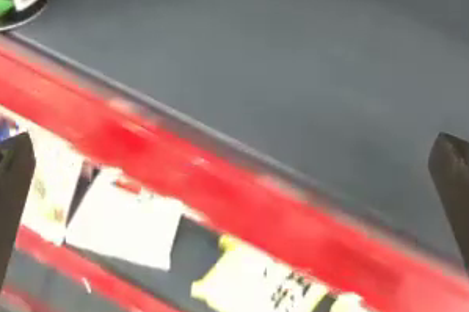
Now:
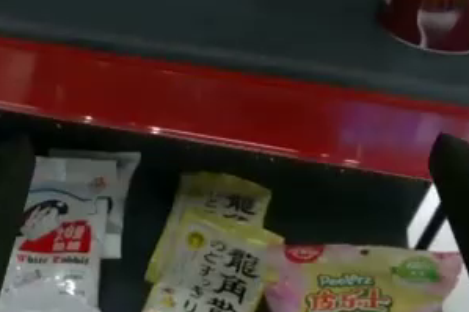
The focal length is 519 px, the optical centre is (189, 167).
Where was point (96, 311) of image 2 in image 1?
[167, 266]
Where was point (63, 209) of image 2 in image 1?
hidden
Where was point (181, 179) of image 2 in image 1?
hidden
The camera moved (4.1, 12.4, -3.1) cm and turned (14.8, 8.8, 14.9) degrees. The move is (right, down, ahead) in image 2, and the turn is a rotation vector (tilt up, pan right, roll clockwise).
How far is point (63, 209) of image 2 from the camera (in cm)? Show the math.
In image 1: hidden, so can't triangulate
Depth by eye ≈ 67.4 cm
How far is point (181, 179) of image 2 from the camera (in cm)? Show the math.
In image 1: hidden, so can't triangulate
Depth by eye ≈ 75.2 cm
